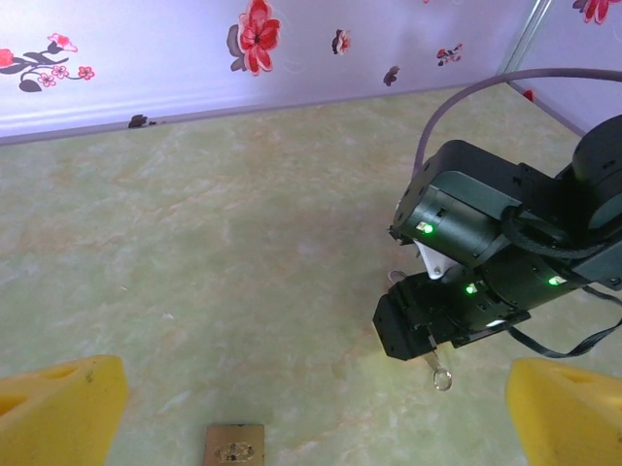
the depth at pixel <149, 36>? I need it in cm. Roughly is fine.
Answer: 54 cm
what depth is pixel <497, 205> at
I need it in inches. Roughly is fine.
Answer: 9 in
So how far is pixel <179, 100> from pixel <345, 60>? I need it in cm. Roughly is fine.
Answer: 31 cm
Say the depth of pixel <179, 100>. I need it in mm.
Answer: 626 mm
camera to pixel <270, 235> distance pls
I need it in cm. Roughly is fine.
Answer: 48 cm
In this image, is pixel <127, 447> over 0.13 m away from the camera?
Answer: yes
